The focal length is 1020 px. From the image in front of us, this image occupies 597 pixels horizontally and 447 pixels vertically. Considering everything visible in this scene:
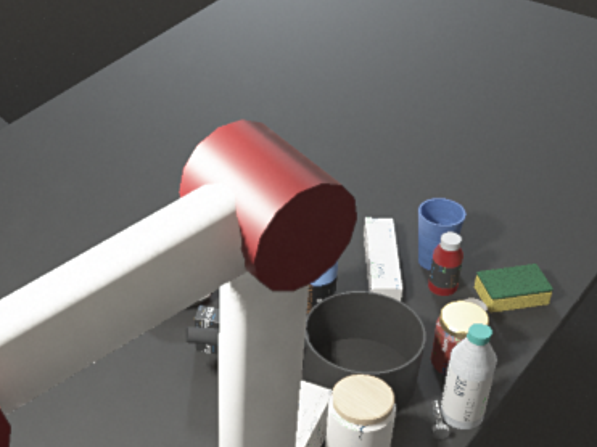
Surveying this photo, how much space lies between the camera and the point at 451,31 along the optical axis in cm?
237.4

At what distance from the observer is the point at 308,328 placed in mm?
1467

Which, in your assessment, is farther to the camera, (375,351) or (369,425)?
(375,351)

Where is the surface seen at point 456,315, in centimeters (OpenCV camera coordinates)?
(22.4, 13.3, 147.0)

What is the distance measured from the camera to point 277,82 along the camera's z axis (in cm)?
217.2

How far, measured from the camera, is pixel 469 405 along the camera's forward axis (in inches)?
54.92

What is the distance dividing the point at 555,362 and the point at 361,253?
1.322 metres

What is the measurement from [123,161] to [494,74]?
0.823 meters

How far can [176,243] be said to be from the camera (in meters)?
0.750

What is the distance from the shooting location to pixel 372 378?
1332 mm

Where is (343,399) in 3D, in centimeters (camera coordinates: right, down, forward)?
(5.8, 22.5, 130.0)

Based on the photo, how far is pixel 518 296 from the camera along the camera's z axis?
161.2 cm

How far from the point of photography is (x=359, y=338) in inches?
61.24

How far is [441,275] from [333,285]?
19.8 cm

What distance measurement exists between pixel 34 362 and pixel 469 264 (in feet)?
3.659

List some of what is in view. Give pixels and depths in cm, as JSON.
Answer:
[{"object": "jar", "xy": [359, 425], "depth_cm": 128.6}, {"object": "bottle", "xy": [469, 378], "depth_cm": 136.5}, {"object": "pot", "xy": [356, 341], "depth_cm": 155.0}, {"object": "sponge", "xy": [514, 288], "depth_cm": 162.0}]
